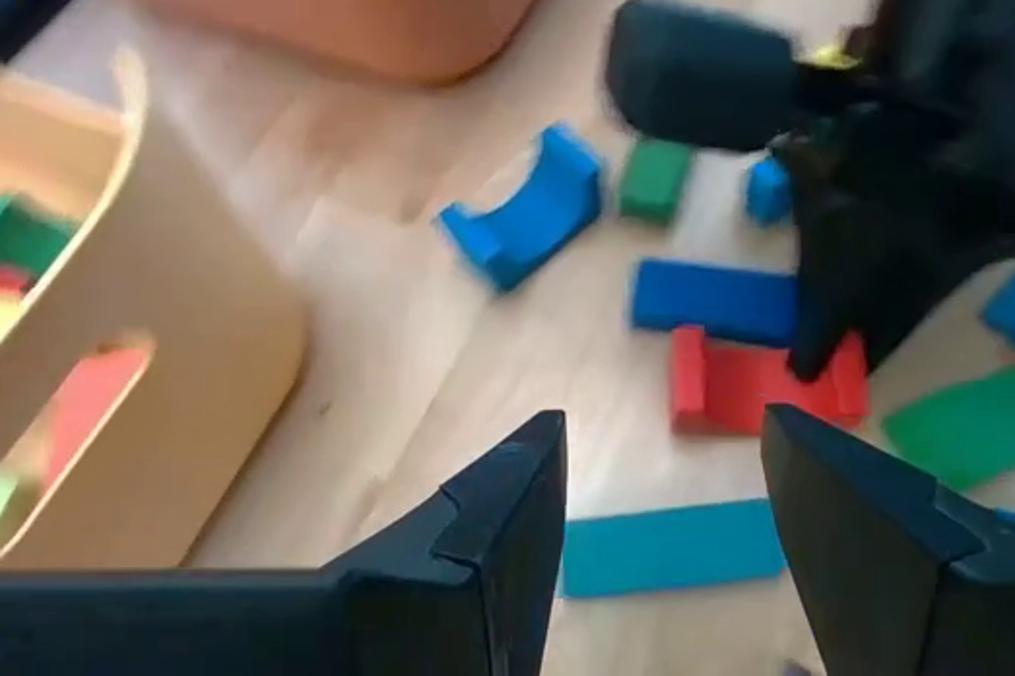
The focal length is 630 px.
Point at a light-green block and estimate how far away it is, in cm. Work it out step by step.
Location: (992, 422)
Edges: (963, 382), (1002, 471)
Size in pixels = √((1002 - 963)² + (471 - 382)²) = 97 px
True size ≈ 3.0 cm
Depth = focal length · true size / size in pixels = 630 · 3.0 / 97 = 19.5 cm
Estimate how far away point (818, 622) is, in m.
0.084
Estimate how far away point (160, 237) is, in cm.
15.3
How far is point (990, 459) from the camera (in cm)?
19.8
